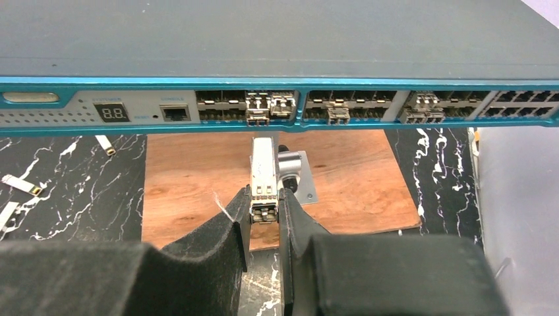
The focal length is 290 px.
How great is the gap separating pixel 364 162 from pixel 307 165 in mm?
108

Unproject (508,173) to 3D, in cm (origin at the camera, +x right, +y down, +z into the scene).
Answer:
(41.6, 2.3, 51.4)

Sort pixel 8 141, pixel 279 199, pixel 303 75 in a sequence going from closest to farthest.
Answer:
pixel 279 199 → pixel 303 75 → pixel 8 141

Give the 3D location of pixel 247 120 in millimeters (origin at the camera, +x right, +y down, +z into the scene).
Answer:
(-20, -25, 177)

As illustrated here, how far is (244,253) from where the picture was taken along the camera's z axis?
0.106 meters

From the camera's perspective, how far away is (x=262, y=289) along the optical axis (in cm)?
40.3

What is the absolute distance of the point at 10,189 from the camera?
1.404 feet

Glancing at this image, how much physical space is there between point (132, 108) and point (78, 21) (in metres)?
0.071

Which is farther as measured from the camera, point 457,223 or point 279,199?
point 457,223

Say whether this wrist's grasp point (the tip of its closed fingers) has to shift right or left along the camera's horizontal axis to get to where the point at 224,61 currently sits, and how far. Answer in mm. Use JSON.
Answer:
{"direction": "left", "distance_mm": 24}

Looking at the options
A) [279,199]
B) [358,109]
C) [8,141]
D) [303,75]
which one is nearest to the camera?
[279,199]

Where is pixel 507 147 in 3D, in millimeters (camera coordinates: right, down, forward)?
(431, -25, 534)

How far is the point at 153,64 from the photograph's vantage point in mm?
158

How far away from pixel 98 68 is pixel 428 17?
9.21 inches

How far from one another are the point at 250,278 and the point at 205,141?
0.239 m

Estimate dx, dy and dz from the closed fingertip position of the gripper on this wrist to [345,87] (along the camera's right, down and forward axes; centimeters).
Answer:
(4.6, -6.1, 1.7)

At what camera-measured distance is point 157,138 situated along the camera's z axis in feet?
1.616

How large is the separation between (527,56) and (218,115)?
222 mm

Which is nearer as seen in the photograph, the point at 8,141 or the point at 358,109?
the point at 358,109

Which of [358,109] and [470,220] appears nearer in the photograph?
[358,109]

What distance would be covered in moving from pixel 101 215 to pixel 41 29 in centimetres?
32.9

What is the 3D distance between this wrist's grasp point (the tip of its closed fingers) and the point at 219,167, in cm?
34.0

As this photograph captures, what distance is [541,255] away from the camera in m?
0.413

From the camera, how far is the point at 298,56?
175 millimetres

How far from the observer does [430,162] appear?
553 mm

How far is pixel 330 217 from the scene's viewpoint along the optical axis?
0.458 m

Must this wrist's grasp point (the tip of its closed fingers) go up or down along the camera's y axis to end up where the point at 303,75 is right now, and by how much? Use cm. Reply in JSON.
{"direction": "up", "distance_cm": 6.7}
